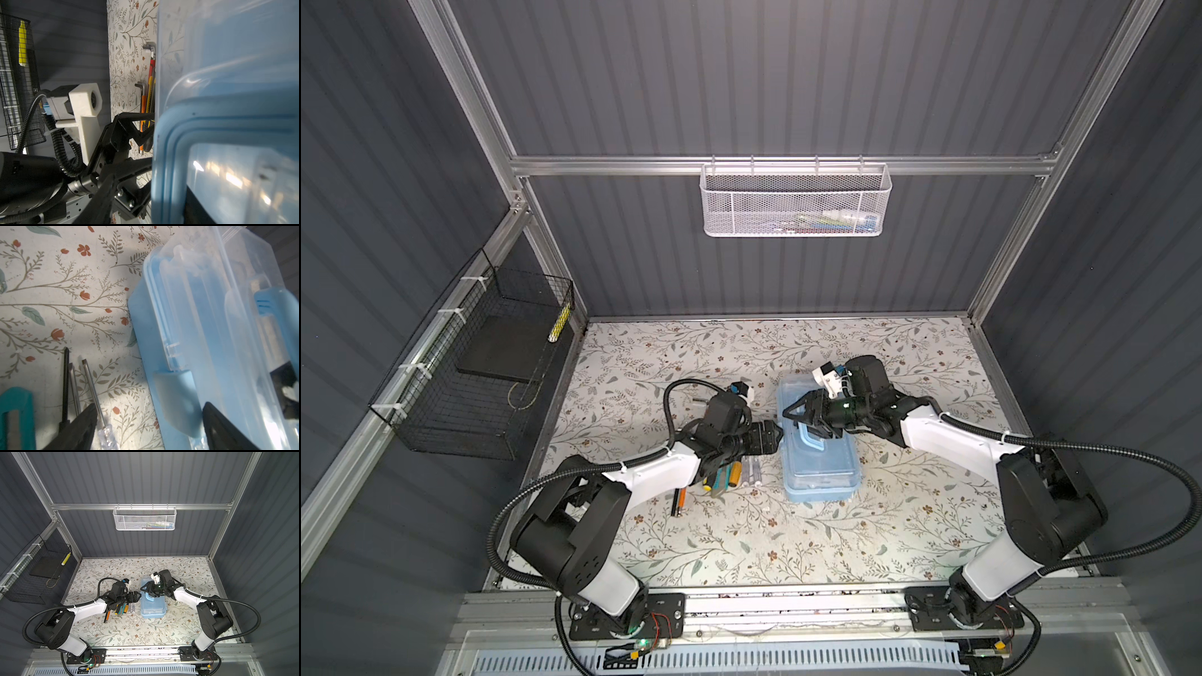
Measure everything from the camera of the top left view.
Judging by eye, pixel x=201, y=208 is 6.5 centimetres from the camera.
Judging by eye, pixel x=164, y=187 is 6.4 centimetres from the camera.
Pixel x=28, y=197 appears at a camera distance of 13.1 centimetres.
The camera depth at pixel x=38, y=67 is 49.0 centimetres.
Of pixel x=76, y=112 and pixel x=117, y=142, the more distant from the viewpoint is pixel x=117, y=142.
Straight-line distance, pixel x=76, y=112 to pixel x=117, y=142: 7.0 centimetres.
Pixel x=91, y=76 lies at roughly 60.2 centimetres from the camera.
